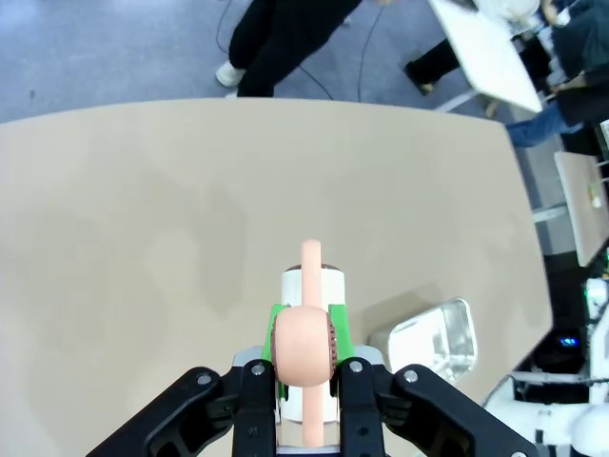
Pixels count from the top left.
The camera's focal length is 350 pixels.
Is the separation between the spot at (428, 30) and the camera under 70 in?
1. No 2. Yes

1. No

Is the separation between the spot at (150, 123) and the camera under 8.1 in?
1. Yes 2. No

2. No

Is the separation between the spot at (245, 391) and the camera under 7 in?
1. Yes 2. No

1. Yes

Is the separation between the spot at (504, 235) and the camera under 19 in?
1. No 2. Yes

1. No

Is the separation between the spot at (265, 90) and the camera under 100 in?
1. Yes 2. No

1. Yes

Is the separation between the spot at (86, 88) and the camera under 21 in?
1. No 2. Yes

1. No

